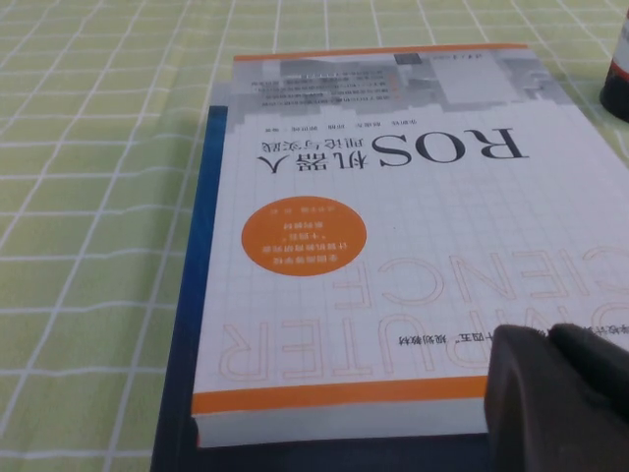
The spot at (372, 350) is 0.061 metres above the tabletop.
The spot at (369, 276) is 0.062 metres above the tabletop.
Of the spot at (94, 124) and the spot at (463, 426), the spot at (94, 124) is lower.
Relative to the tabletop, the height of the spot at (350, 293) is 0.061 metres.
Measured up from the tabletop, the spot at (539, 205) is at 0.062 metres.
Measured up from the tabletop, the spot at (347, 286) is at 0.061 metres.
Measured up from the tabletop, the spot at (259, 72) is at 0.062 metres.
